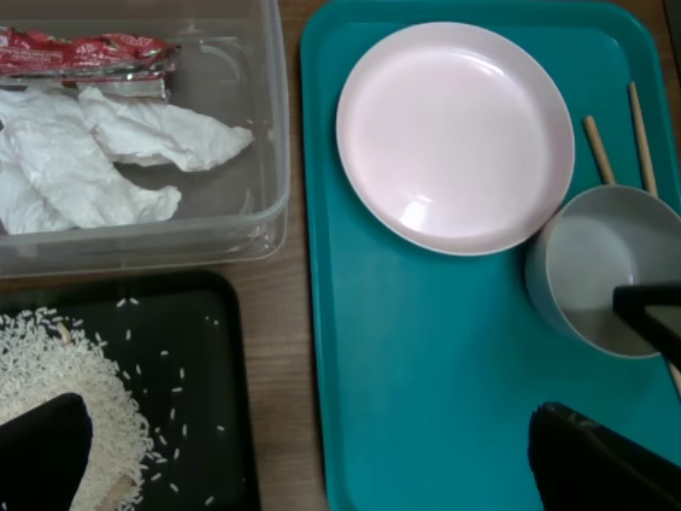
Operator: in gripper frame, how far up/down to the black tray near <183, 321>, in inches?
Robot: Down by 4.4 inches
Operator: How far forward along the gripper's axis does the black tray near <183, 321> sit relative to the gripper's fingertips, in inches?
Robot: About 7.9 inches
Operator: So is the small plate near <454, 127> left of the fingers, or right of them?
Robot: Right
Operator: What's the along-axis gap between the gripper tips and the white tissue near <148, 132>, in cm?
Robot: About 23.2 centimetres
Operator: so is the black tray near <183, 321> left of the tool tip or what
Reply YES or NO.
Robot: YES
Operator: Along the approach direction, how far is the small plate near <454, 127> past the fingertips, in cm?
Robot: About 30.8 centimetres
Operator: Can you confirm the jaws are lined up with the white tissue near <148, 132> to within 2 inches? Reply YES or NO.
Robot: NO
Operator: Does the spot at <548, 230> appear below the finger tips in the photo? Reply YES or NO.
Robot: NO
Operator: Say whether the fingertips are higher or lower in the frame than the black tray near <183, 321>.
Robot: Lower
